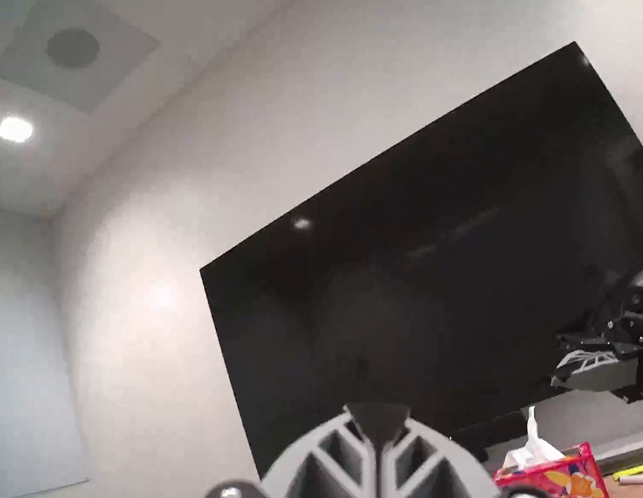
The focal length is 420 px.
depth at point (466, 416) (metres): 1.16
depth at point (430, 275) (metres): 1.30
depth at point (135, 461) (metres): 2.11
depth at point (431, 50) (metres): 1.57
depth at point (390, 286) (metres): 1.37
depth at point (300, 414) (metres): 1.47
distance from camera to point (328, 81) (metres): 1.82
